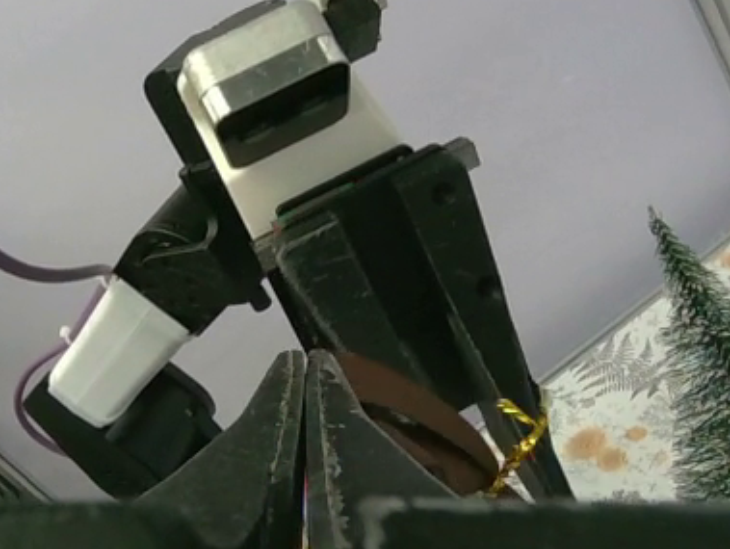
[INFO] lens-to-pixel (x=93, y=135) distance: 0.80 m
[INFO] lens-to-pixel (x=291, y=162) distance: 0.25 m
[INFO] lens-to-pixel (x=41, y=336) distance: 0.86 m
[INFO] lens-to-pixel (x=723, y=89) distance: 0.99 m
